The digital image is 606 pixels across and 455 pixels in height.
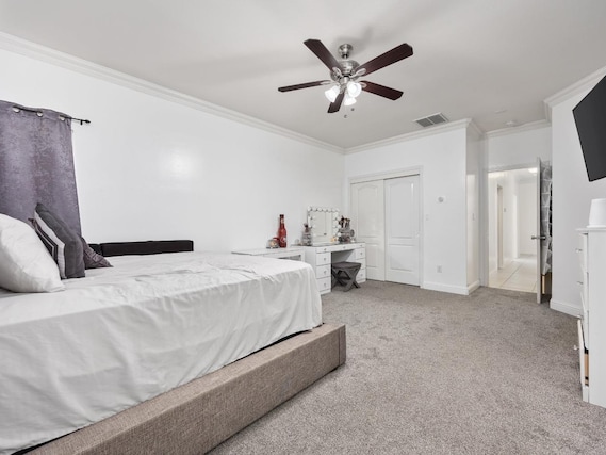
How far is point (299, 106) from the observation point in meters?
3.61

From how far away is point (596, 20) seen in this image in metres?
2.01

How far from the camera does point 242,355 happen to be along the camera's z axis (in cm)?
156

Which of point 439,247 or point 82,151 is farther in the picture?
point 439,247

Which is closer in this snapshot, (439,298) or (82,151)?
(82,151)

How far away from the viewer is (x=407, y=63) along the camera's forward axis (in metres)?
2.61

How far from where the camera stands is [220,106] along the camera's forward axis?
367 cm

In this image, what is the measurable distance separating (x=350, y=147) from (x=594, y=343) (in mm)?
4618

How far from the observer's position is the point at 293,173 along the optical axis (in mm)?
4723

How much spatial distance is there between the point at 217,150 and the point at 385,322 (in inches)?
115

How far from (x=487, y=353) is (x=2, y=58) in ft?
15.0

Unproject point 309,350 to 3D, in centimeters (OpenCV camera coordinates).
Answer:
(4, 77, 179)

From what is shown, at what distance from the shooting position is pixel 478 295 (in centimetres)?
403

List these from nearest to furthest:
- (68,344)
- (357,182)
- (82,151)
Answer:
1. (68,344)
2. (82,151)
3. (357,182)

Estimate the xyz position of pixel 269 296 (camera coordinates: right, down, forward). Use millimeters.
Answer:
(-195, 417, 1723)

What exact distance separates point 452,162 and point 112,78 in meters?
4.37

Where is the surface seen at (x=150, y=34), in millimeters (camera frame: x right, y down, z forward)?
(-1202, -1529, 2313)

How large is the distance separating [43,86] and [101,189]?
0.94 m

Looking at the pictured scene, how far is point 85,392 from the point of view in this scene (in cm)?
107

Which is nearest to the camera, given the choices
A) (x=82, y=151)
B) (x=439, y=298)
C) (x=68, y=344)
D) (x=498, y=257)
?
(x=68, y=344)

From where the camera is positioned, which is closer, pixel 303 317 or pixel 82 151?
pixel 303 317

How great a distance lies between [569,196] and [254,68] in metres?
3.73

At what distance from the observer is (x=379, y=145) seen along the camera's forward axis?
5152 millimetres
